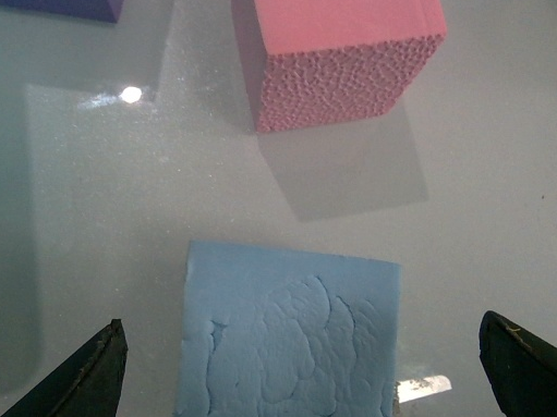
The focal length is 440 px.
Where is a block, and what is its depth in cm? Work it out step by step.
Pixel: (287, 371)
Edge pixels: (181, 360), (392, 376)
Size in the image = sqrt((392 - 181)^2 + (376 - 360)^2) = 212 px
Real size ≈ 5.5 cm
Depth = focal length * real size / size in the image = 440 * 5.5 / 212 = 11.4 cm
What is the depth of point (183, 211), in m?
0.184
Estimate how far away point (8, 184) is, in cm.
18.1
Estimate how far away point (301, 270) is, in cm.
11.8
